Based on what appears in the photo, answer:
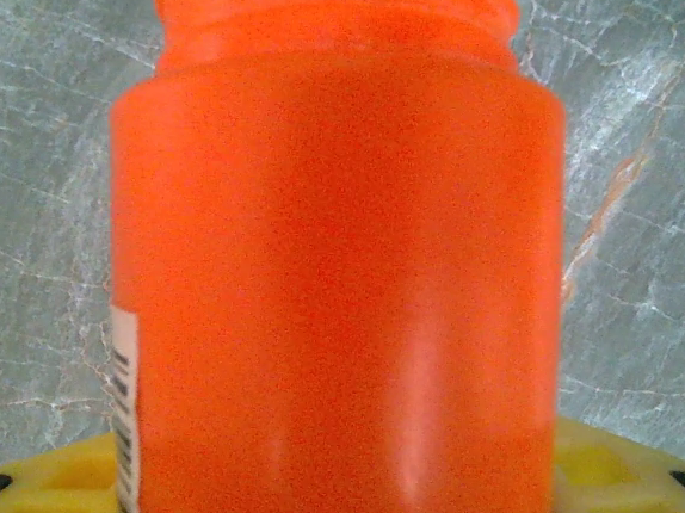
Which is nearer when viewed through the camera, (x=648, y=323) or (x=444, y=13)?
(x=444, y=13)

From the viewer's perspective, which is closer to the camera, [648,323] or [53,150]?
[53,150]

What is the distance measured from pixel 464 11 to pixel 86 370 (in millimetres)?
122

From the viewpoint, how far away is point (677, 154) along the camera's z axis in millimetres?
112

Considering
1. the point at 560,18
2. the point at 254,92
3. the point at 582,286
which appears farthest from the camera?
the point at 582,286

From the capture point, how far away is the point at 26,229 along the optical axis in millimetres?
108

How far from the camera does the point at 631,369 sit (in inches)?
5.24

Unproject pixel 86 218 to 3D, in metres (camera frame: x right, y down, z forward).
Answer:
(-0.060, -0.009, 0.108)

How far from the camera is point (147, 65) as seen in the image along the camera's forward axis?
0.318ft

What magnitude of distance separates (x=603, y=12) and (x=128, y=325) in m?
0.110

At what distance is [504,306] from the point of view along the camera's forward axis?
57 millimetres

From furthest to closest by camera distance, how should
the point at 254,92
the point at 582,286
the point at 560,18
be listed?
1. the point at 582,286
2. the point at 560,18
3. the point at 254,92

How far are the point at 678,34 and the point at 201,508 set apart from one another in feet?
0.419

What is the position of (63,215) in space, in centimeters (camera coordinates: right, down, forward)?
(-6.5, -1.0, 10.7)

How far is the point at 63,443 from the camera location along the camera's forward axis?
131 millimetres

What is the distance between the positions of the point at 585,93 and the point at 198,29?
86mm

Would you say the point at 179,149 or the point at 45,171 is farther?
the point at 45,171

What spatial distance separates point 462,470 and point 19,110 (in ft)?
0.362

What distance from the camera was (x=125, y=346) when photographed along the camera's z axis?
61mm

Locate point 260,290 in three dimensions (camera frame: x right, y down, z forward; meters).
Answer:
(-0.009, 0.004, 0.052)

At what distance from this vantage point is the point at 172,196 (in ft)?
0.179

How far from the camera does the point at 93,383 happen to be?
0.124m
